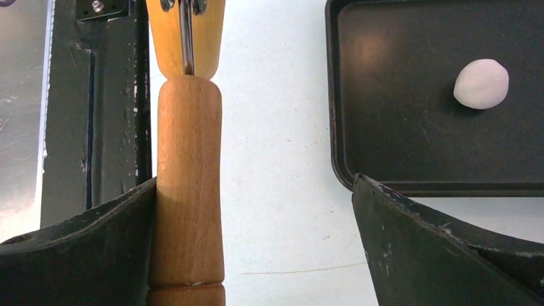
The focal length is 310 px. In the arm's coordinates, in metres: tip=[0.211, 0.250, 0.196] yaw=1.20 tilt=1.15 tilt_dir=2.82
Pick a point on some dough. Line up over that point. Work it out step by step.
Dough: pixel (481, 84)
Where the gripper would land: (281, 207)
Gap right in the picture ≈ 0.195 m
Gap up in the picture ≈ 0.110 m
Picture right, in the arm's axes = (cos(yaw), sin(yaw)) = (cos(1.20), sin(1.20)) = (0.362, 0.932)
Picture up, in the arm's axes = (-sin(yaw), cos(yaw)) = (-0.932, 0.362)
Move = gap right * picture right + gap up * picture up = 0.195 * (0.362, 0.932) + 0.110 * (-0.932, 0.362) = (-0.032, 0.222) m
Goal = tip + move = (0.211, 0.250) + (-0.032, 0.222) = (0.179, 0.472) m
Length of the move = sqrt((-0.032)^2 + 0.222^2) = 0.224 m
Already lined up (within 0.02 m)? 0.224 >= 0.02, so no
